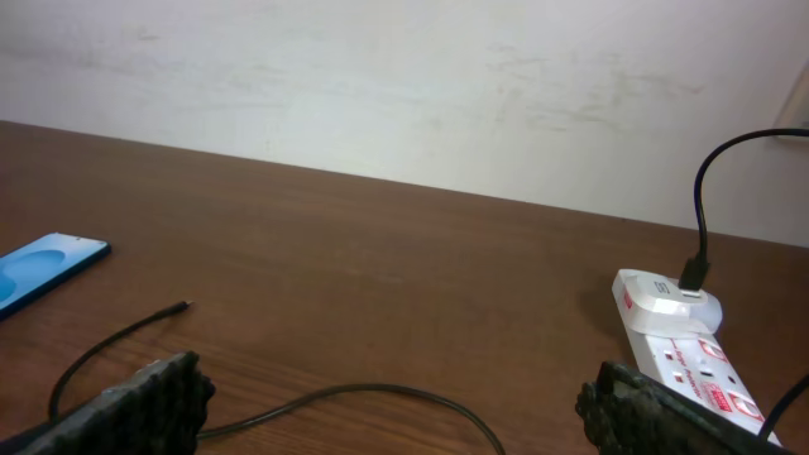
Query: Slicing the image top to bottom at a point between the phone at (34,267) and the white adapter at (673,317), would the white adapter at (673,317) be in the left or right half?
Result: right
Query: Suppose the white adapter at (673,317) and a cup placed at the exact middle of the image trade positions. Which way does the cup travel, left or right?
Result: right
